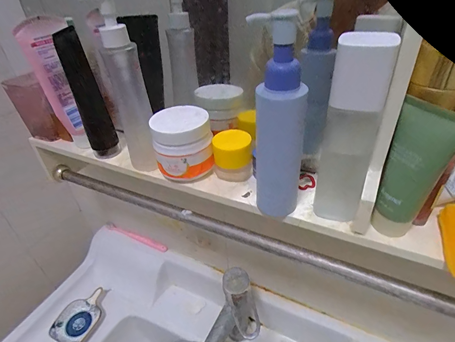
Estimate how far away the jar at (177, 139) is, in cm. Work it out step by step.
Edge pixels: (181, 105), (181, 182)
Actual size ≈ 9.3 cm
Size in the image = 182 - 105 = 77 px
Focal length ≈ 280 px
Depth = focal length · actual size / size in the image = 280 · 9.3 / 77 = 33.8 cm
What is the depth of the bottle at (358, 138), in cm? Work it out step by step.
Edge pixels: (372, 32), (328, 220)
Actual size ≈ 16.0 cm
Size in the image = √((372 - 328)² + (220 - 32)²) = 193 px
Depth = focal length · actual size / size in the image = 280 · 16.0 / 193 = 23.2 cm
